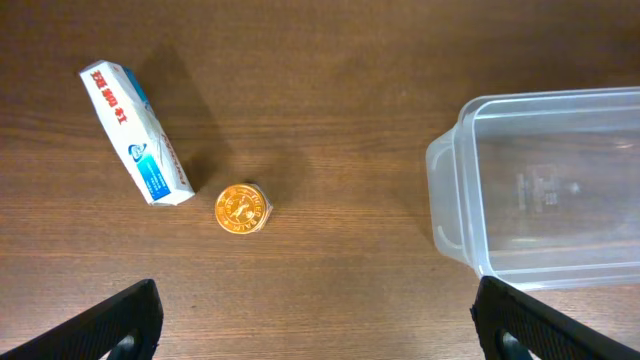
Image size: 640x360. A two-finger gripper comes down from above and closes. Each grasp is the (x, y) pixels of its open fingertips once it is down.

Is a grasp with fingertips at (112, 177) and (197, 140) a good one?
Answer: Yes

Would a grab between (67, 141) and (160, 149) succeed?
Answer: No

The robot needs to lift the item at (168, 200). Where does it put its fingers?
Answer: [[115, 158], [174, 115]]

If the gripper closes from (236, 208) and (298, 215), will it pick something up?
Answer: No

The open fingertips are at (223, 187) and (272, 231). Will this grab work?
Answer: Yes

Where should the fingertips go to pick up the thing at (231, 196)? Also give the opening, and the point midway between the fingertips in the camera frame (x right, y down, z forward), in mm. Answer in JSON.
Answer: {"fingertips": [[243, 243], [251, 174]], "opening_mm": 59, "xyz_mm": [-63, 24, 278]}

